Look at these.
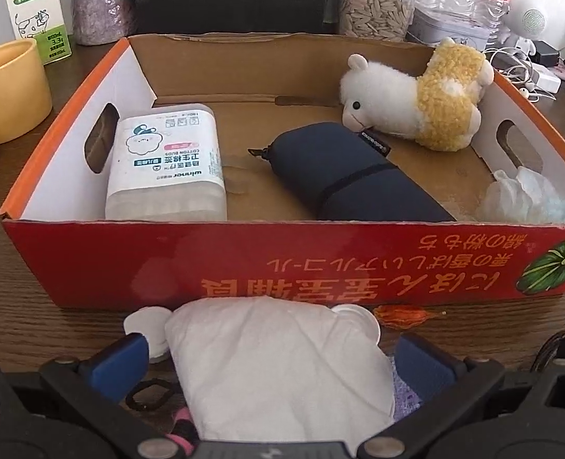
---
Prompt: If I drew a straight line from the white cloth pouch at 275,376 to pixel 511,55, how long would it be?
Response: 23.0 inches

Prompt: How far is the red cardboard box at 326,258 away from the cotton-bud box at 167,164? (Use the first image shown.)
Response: 3.9 inches

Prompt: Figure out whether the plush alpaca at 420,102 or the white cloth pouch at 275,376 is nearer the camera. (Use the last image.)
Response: The white cloth pouch

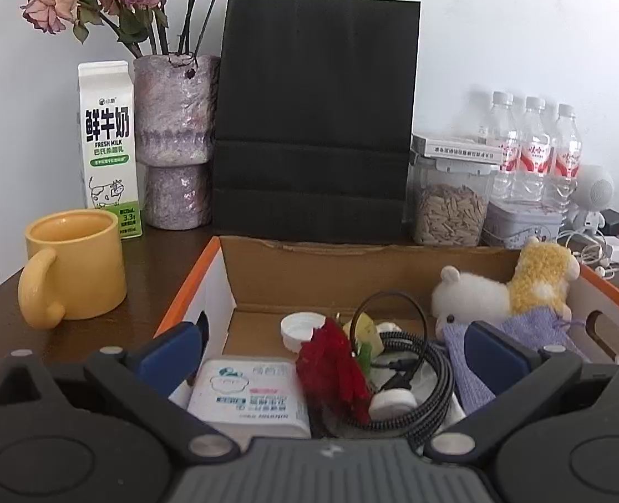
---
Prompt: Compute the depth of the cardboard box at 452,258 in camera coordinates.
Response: 13.9 inches

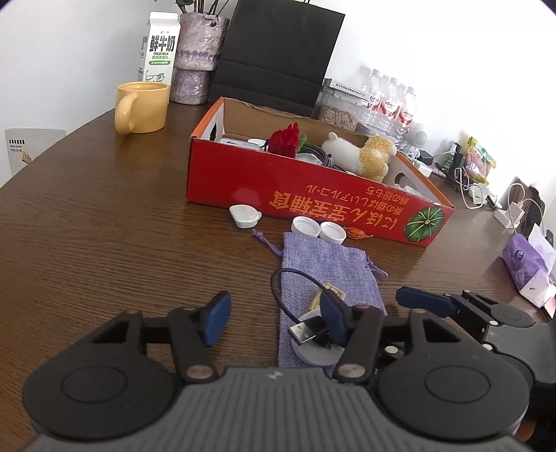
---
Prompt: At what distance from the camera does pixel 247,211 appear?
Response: 9.8 inches

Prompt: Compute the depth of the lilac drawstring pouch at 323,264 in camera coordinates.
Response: 9.0 inches

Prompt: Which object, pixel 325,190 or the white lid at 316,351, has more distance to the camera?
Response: Pixel 325,190

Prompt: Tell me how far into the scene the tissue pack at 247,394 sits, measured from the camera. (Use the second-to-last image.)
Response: 8.2 inches

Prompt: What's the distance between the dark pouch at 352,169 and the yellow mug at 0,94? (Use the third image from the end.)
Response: 12.1 inches

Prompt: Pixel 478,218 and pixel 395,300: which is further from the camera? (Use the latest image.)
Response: Pixel 478,218

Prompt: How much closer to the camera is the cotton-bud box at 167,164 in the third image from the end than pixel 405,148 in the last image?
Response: 20.7 inches

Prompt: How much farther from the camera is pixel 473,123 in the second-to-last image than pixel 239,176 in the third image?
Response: 14.2 inches

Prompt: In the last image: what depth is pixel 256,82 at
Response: 21.4 inches

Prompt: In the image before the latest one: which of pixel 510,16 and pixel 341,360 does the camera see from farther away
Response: Pixel 510,16

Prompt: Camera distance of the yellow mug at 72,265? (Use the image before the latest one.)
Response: 12.2 inches

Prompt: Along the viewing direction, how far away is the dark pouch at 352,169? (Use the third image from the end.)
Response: 9.1 inches

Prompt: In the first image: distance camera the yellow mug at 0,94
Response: 10.4 inches

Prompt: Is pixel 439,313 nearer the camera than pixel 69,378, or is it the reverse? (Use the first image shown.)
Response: Pixel 69,378

